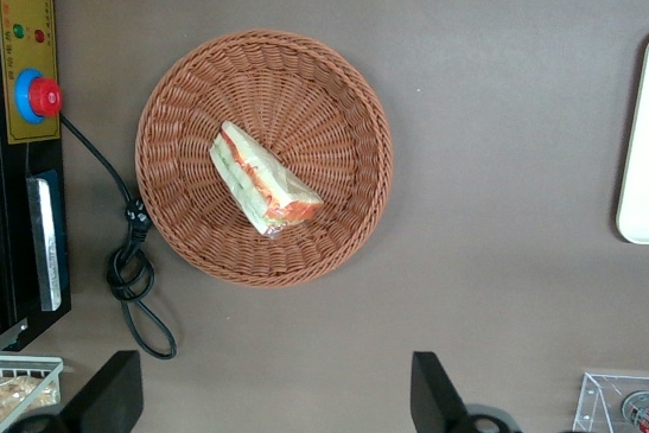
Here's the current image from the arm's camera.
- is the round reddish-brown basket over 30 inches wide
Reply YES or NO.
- NO.
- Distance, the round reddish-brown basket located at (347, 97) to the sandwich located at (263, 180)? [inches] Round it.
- 5 inches.
